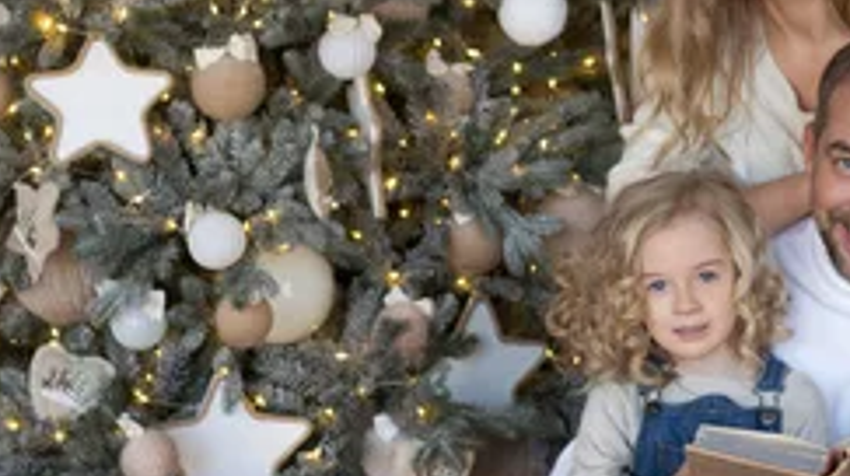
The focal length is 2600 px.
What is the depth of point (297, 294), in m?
3.096
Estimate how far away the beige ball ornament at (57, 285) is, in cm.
318.4
